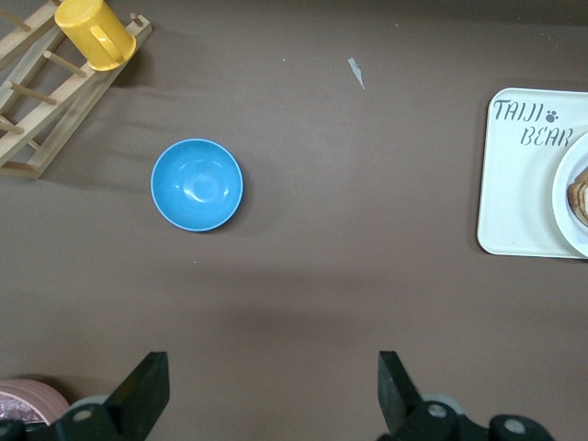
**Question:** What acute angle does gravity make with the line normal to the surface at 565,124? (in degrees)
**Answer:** 1 degree

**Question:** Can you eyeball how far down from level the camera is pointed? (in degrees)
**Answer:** 87 degrees

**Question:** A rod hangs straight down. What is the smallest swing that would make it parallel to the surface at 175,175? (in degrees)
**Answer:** 57 degrees

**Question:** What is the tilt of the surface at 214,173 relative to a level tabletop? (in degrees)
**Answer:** 11 degrees

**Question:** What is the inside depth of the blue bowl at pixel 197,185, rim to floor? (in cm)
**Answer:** 3.2 cm

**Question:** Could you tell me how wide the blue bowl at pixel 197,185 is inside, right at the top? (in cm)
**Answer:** 12.4 cm

